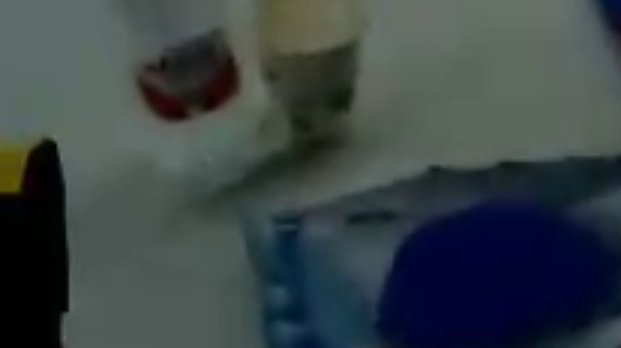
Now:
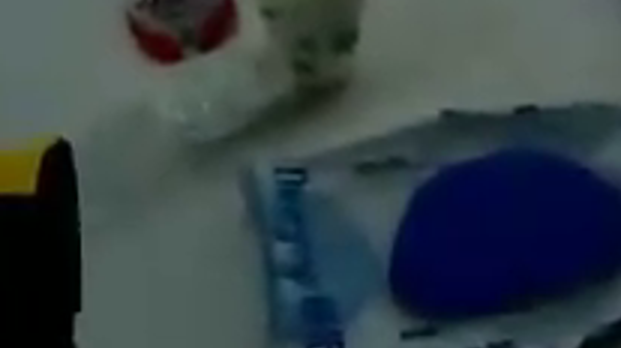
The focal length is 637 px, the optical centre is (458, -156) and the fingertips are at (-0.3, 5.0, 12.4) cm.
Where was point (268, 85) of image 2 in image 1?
[267, 142]
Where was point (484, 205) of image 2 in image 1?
[468, 254]
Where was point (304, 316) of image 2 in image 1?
out of view
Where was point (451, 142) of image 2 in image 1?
[437, 195]
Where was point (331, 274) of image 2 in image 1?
[324, 316]
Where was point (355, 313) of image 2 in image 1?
out of view
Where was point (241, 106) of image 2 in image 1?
[242, 160]
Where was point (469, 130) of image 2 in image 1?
[455, 184]
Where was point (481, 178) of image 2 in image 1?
[466, 229]
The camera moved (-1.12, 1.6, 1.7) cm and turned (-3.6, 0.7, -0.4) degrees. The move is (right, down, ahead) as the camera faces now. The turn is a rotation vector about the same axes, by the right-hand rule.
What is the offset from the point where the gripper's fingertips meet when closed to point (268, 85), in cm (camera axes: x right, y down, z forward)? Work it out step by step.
Same point in image 1: (267, 142)
Lens distortion: too large to triangulate
Estimated depth ≈ 28.8 cm
Right of the camera ≈ -9.4 cm
Down from the camera ≈ 11.8 cm
Offset = (right, down, depth) − fingertips = (-9.4, 11.8, 28.8) − (-0.3, 5.0, 12.4) = (-9.1, 6.8, 16.4) cm
Between the fingers? no
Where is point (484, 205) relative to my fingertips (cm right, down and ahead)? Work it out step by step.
Same point in image 1: (468, 254)
Lens distortion: too large to triangulate
Estimated depth ≈ 24.6 cm
Right of the camera ≈ 1.1 cm
Down from the camera ≈ 15.7 cm
Offset = (right, down, depth) − fingertips = (1.1, 15.7, 24.6) − (-0.3, 5.0, 12.4) = (1.4, 10.7, 12.2) cm
Between the fingers? no
